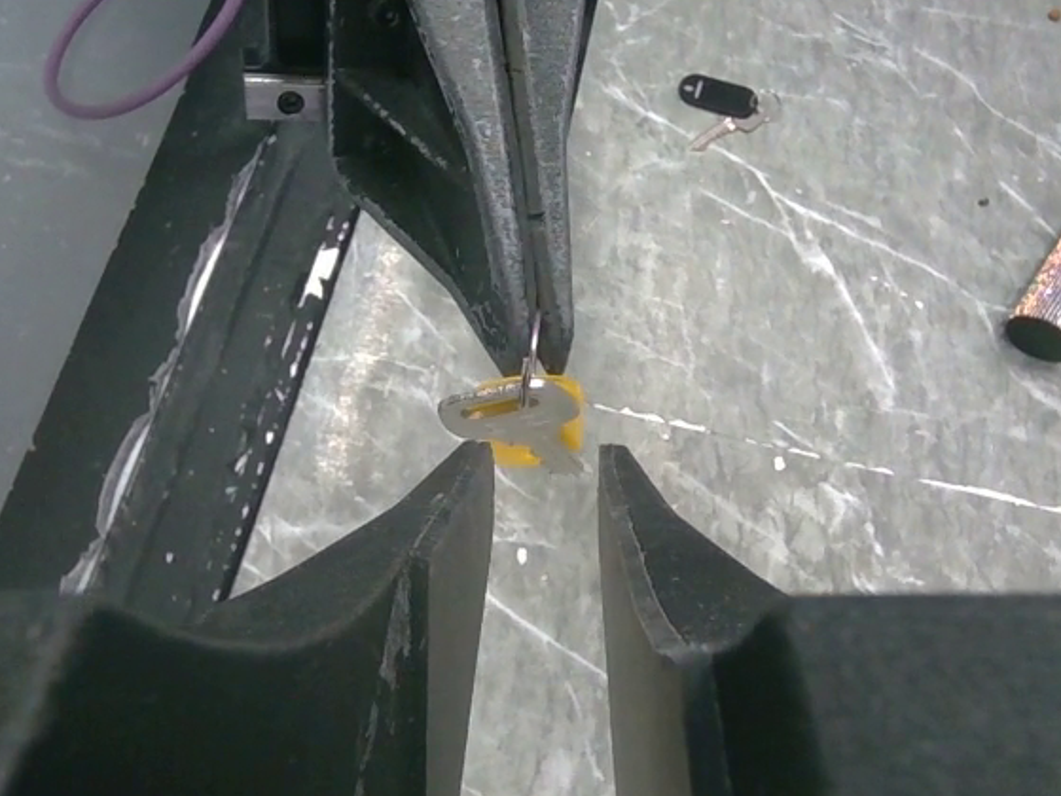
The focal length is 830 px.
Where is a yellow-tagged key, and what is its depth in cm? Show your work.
Position in the image: (531, 427)
Edge pixels: (444, 424), (582, 424)
Apparent size = 582 − 444 = 138 px
Actual size ≈ 2.7 cm
Distance = focal length × actual size / apparent size = 830 × 2.7 / 138 = 16.2 cm
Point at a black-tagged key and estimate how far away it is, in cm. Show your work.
Position in the image: (726, 99)
Edge pixels: (679, 86), (757, 107)
Apparent size = √((757 − 679)² + (107 − 86)²) = 81 px
Actual size ≈ 5.0 cm
Distance = focal length × actual size / apparent size = 830 × 5.0 / 81 = 51.2 cm
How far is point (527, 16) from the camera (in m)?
0.150
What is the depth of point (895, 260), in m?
0.477
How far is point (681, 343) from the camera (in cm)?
45.4
